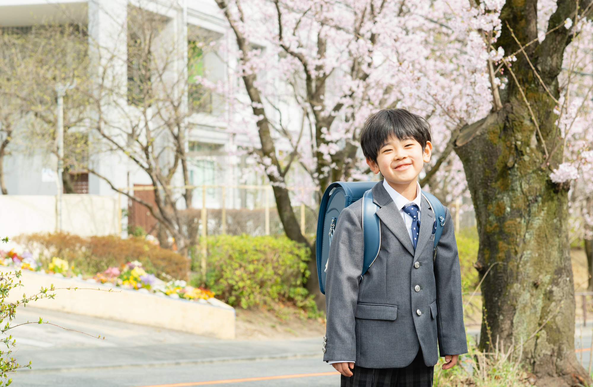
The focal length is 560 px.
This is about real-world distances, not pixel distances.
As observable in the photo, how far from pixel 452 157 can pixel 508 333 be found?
9.00 meters

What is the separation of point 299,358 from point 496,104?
4.90 metres

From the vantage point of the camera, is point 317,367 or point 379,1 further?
point 379,1

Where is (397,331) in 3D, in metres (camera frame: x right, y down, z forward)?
(0.47, 0.64, 2.57)

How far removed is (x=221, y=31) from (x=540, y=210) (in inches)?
662

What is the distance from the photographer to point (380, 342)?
101 inches

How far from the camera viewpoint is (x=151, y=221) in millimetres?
17672

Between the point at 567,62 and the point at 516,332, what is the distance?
8.19 metres

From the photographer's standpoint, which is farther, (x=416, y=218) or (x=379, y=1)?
(x=379, y=1)

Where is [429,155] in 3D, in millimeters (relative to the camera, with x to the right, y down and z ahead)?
(667, -192, 2793)

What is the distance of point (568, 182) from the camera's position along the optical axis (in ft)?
15.7

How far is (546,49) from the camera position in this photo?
16.4ft

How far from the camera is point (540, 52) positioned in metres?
5.02

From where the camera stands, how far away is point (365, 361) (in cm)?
256

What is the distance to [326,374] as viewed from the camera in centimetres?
680

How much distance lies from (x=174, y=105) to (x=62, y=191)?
14.7 feet

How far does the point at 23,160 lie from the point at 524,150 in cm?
1801

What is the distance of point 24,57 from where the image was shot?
56.9 feet

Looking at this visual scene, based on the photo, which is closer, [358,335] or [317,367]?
[358,335]

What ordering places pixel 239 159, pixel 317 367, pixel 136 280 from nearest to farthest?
1. pixel 317 367
2. pixel 136 280
3. pixel 239 159

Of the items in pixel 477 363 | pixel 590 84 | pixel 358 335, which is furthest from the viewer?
pixel 590 84

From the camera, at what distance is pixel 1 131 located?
1802 cm

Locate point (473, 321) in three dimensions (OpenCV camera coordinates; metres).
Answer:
(4.07, 2.94, 12.79)
